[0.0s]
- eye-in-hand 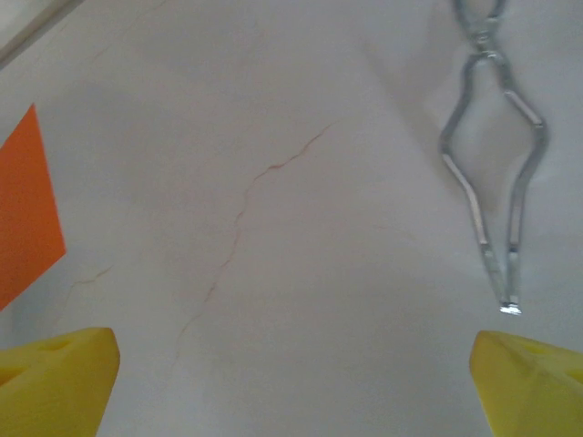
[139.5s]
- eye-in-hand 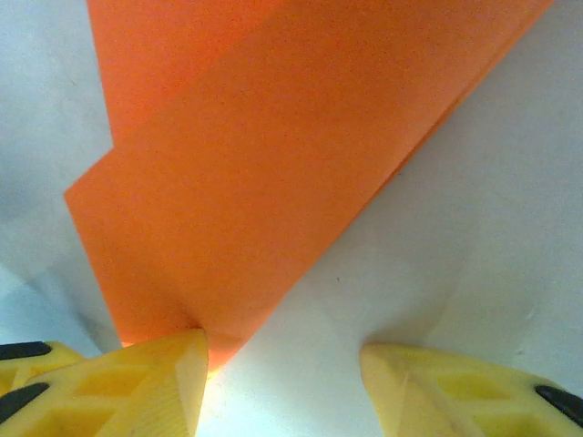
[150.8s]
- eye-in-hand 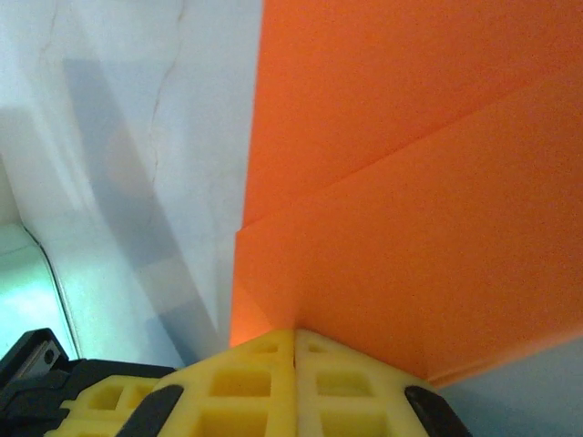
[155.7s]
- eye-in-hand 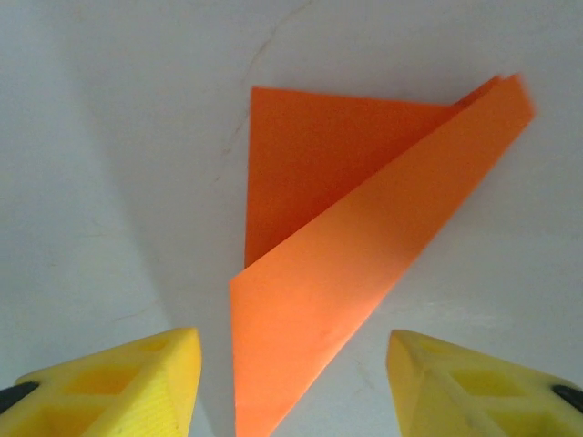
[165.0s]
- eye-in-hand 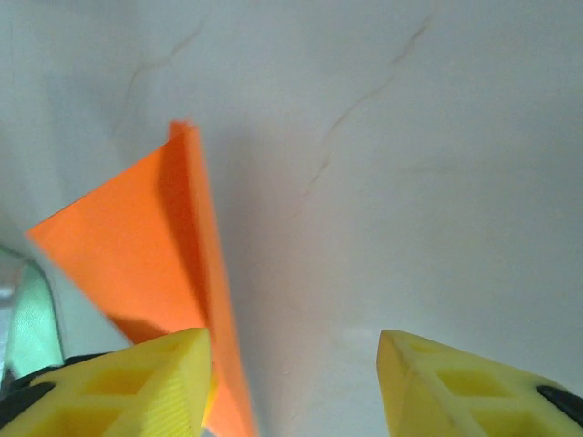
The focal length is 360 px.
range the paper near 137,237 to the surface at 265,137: 7.9 centimetres
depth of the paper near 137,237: 15.6 centimetres
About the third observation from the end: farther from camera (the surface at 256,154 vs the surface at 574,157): The surface at 256,154
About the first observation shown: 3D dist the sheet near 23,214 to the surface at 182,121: 27.7 centimetres
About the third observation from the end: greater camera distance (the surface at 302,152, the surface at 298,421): The surface at 302,152
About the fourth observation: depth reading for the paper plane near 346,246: 11.4 centimetres
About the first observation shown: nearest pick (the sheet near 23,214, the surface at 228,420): The surface at 228,420
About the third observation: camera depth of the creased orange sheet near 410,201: 6.1 centimetres
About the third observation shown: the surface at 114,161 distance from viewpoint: 16.7 centimetres
